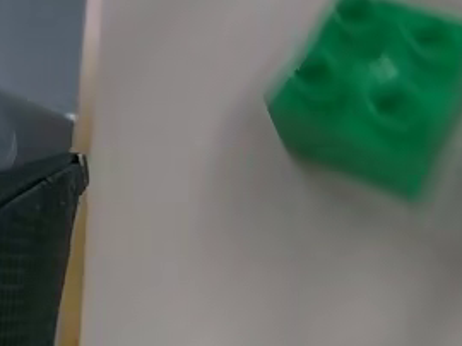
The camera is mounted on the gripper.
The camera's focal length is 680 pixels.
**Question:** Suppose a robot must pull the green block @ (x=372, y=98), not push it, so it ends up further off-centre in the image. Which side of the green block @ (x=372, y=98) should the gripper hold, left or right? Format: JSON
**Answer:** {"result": "right"}

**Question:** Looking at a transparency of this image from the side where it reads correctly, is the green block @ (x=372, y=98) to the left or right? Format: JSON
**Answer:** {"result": "right"}

